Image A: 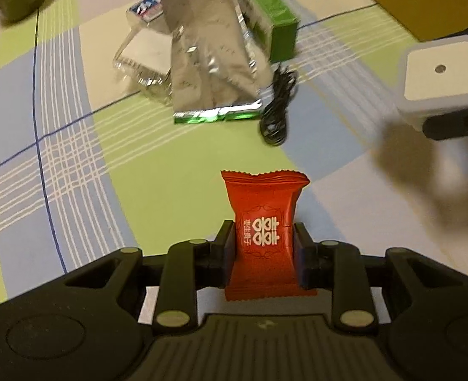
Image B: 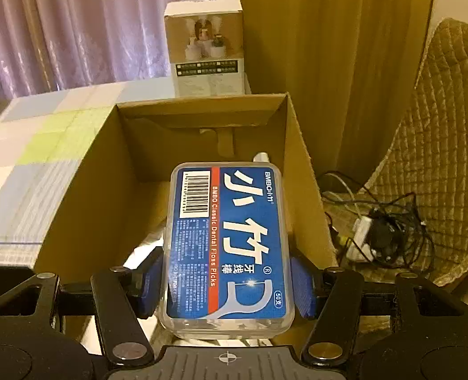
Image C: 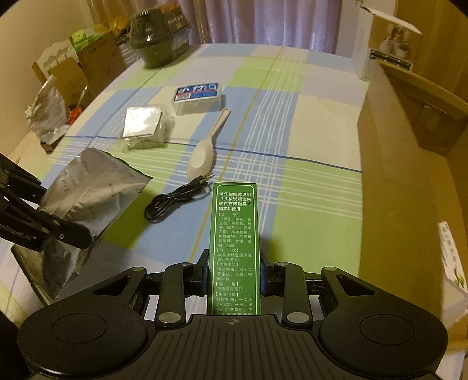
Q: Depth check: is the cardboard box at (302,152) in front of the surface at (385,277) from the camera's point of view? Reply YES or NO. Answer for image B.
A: YES
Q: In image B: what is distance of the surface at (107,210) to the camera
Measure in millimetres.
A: 354mm from the camera.
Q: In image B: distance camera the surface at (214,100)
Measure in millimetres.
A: Estimated at 373mm.
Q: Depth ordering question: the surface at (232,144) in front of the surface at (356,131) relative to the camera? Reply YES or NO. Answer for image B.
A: YES
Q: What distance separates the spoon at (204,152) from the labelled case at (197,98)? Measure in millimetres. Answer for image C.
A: roughly 121mm
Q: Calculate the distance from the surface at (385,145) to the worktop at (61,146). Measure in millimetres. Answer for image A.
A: 318mm or so.
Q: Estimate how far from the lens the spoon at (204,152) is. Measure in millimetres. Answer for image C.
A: It's about 278mm away.
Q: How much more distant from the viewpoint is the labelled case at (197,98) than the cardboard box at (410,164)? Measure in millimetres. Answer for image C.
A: Looks like 207mm.
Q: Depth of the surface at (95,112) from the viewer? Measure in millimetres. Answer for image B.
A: Depth: 621mm.
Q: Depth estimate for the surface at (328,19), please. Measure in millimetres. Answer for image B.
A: It's about 650mm away.
